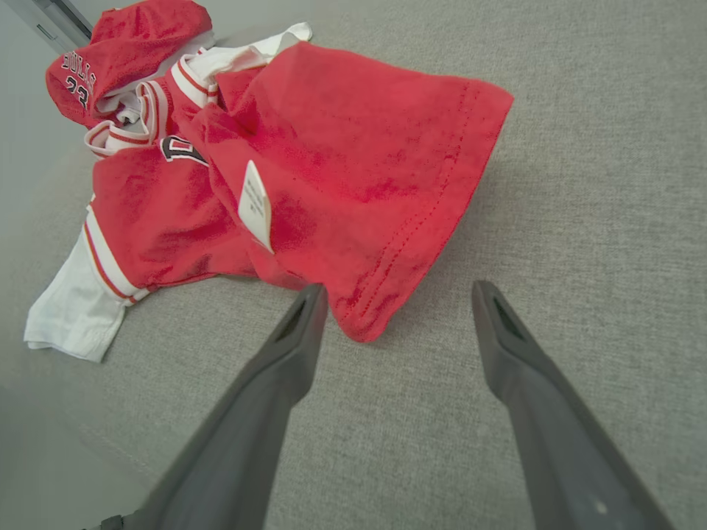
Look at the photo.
Can you estimate how far the spot at (292, 385) is from the shirt located at (356, 146)? -> ~0.108 meters
What distance separates the shirt located at (356, 146) from the camera? -> ~0.158 meters
How far is the spot at (281, 216) to the spot at (472, 277)? -> ~0.085 meters
